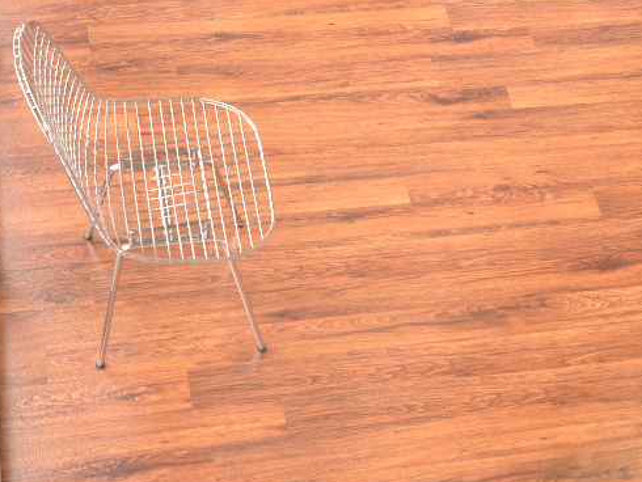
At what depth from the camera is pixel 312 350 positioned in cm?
322

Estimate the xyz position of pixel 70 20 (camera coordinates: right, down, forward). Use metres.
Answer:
(-0.82, -0.71, 3.98)

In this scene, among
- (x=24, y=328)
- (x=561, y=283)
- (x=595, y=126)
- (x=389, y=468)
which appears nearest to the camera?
(x=389, y=468)

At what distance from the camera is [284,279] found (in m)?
3.37

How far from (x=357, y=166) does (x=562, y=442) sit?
110 centimetres

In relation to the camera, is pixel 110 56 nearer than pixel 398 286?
No

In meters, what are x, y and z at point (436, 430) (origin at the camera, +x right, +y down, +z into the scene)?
(0.31, 0.51, 3.08)

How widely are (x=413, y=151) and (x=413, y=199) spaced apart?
20cm

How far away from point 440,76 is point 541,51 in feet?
1.25

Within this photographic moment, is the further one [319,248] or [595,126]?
[595,126]

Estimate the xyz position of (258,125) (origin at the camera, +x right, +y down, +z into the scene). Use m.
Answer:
(-0.19, -0.36, 3.75)

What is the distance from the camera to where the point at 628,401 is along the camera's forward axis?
10.4 feet

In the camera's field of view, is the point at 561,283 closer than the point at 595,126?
Yes

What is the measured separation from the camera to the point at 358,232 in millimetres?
3498

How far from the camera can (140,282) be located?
333cm

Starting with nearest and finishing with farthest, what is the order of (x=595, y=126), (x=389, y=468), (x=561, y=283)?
(x=389, y=468), (x=561, y=283), (x=595, y=126)

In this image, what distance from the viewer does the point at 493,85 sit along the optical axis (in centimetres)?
394

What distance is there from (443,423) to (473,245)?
637mm

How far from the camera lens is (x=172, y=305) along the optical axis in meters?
3.28

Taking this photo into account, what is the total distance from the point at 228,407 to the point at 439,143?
1184 millimetres

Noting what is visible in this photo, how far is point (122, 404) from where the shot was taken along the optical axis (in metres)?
3.07

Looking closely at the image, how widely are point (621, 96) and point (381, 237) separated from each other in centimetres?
104

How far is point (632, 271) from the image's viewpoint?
11.4ft
